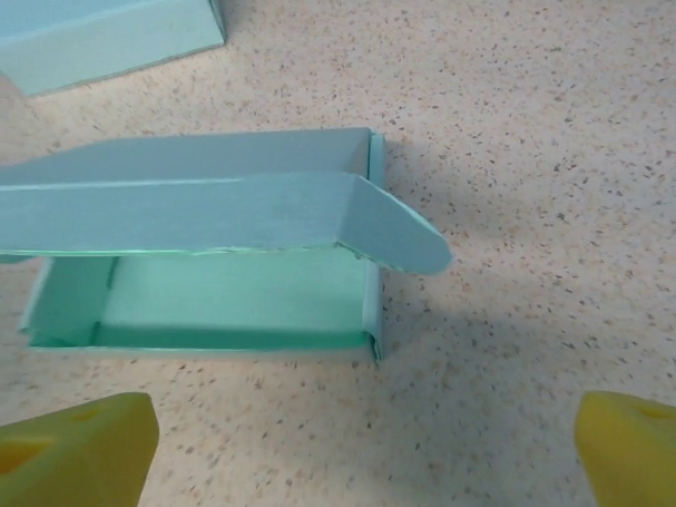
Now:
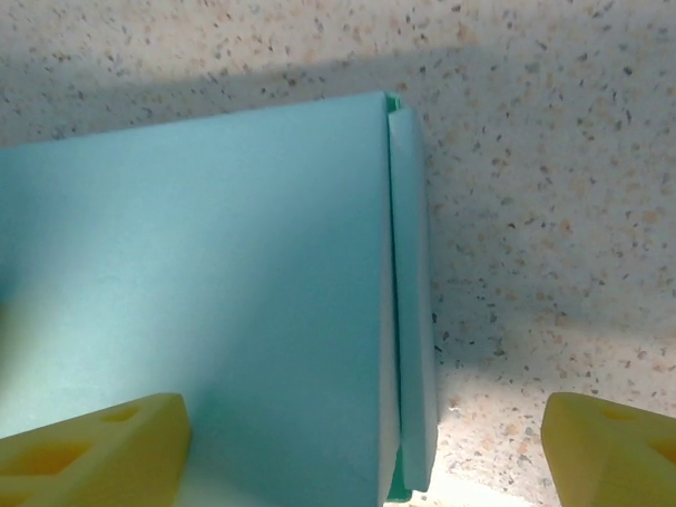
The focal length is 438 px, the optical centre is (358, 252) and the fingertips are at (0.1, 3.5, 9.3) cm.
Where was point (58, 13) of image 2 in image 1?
[153, 111]
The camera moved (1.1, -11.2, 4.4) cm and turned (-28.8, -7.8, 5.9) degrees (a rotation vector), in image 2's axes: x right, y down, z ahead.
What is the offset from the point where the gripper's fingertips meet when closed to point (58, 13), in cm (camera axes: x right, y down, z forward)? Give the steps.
In image 1: (153, 111)
Lens distortion: small
Without the rotation = (153, 111) rotated by (28.8, 7.8, -5.9) degrees = (136, -157)
Parallax in y = -157 − 13 = -170 px
Pixels from centre = -157 − 252 = -409 px
Depth = (focal length × move down − pixels from centre × move ahead) ÷ parallax = (438 × (-11.2) − (-409) × 4.4) ÷ (-170) = (-4905.6 − (-1799.6)) ÷ (-170) = -3106 ÷ (-170) = 18.3 cm
Right of the camera ≈ -12.7 cm
Down from the camera ≈ -10.1 cm
Offset = (right, down, depth) − fingertips = (-12.7, -10.1, 18.3) − (0.1, 3.5, 9.3) = (-12.8, -13.6, 9.0) cm
Between the fingers? no
